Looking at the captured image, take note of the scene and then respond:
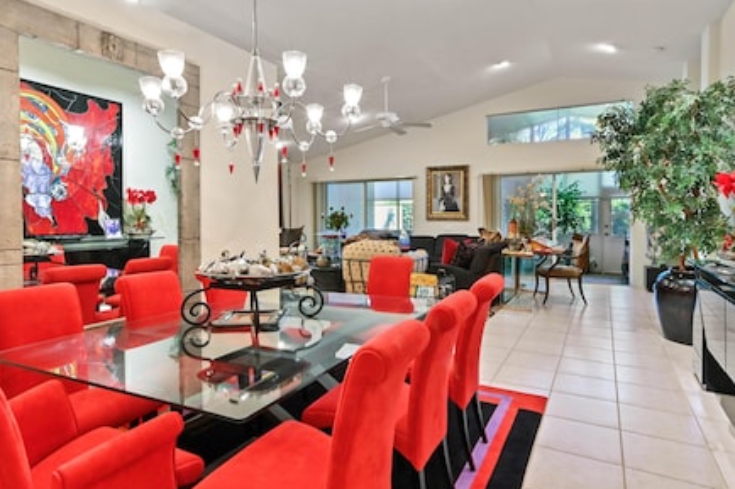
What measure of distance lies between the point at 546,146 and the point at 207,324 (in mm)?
7331

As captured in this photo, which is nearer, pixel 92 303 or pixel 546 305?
pixel 92 303

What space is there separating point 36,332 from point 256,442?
1.35 m

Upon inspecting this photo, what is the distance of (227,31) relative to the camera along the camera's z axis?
380cm

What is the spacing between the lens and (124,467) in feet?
4.28

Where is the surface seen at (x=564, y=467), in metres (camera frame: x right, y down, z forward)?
(1.02, 1.14, 2.30)

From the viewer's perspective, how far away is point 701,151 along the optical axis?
3.53 m

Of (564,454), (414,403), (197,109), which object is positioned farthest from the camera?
(197,109)

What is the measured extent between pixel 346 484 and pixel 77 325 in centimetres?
188

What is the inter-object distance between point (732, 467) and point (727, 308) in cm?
80

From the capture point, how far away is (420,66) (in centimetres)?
592

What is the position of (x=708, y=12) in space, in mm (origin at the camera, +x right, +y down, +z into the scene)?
(3397, -2316, 4154)

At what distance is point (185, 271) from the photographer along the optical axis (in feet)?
12.4

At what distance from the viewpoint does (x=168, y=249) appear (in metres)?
3.76

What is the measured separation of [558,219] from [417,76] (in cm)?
419

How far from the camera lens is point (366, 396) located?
115cm

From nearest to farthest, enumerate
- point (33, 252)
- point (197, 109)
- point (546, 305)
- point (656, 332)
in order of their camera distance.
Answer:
point (33, 252) → point (197, 109) → point (656, 332) → point (546, 305)

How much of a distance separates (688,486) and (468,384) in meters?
1.10

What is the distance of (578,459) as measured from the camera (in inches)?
93.6

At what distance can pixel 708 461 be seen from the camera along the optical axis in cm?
233

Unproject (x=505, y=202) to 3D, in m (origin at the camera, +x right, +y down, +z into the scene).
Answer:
(2.84, -0.90, 8.90)

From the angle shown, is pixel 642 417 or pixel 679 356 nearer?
pixel 642 417
